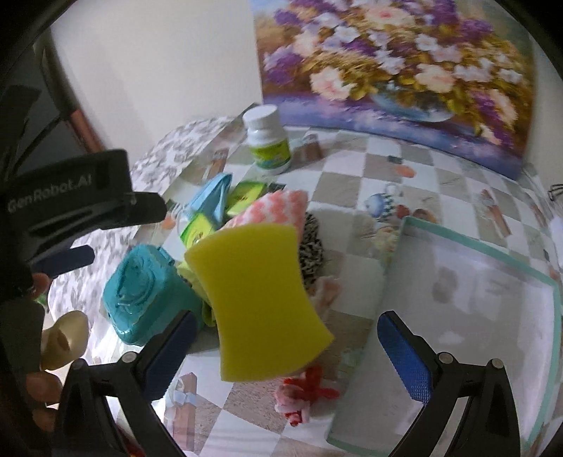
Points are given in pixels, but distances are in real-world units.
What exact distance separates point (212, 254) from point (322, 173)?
0.24 metres

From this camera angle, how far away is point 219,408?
0.16 m

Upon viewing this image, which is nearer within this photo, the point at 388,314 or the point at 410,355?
the point at 410,355

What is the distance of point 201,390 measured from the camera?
174mm

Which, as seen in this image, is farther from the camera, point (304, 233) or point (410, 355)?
point (304, 233)

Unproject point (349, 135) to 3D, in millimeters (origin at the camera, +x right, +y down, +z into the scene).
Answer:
(126, -219, 367)

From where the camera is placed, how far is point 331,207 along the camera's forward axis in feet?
0.90

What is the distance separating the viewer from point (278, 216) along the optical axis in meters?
0.18

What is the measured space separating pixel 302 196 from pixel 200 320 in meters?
0.16

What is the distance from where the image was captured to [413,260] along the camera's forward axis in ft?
0.69

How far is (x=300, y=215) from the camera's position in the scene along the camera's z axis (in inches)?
7.48

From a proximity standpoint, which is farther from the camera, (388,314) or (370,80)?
(370,80)

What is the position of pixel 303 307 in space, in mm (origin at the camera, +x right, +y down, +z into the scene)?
(12, 38, 133)

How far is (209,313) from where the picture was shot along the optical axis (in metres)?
0.20

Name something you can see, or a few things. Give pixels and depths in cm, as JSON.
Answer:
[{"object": "yellow sponge", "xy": [260, 299], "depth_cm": 12.6}]

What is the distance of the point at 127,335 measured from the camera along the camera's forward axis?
0.13 meters

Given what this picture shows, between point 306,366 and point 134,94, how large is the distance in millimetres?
1020

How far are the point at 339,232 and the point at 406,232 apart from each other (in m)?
0.08
